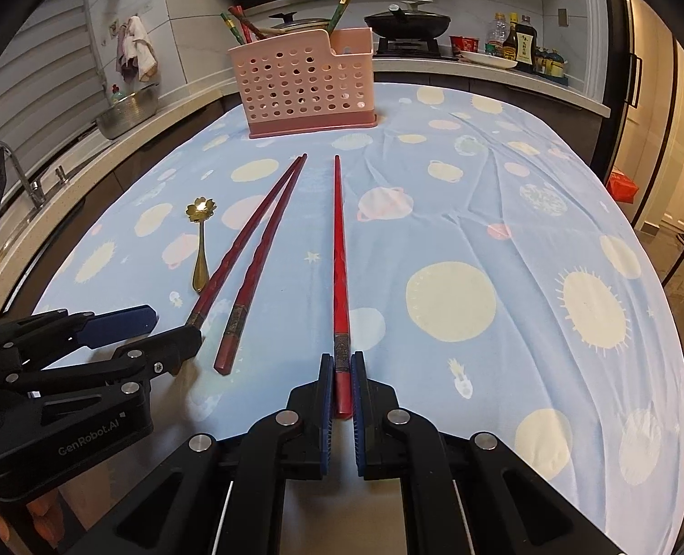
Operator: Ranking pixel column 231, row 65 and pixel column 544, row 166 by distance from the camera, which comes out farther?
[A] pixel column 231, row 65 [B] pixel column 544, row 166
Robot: A
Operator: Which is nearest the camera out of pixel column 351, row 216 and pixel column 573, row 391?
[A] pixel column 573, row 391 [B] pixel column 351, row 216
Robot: A
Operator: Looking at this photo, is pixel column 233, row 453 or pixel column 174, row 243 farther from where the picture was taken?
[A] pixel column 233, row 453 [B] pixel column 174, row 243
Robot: B
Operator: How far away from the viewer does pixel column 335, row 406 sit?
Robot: 4 in
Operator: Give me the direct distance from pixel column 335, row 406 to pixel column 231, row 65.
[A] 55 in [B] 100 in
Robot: A
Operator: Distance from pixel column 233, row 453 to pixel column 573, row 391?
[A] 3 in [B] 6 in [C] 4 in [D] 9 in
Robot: B
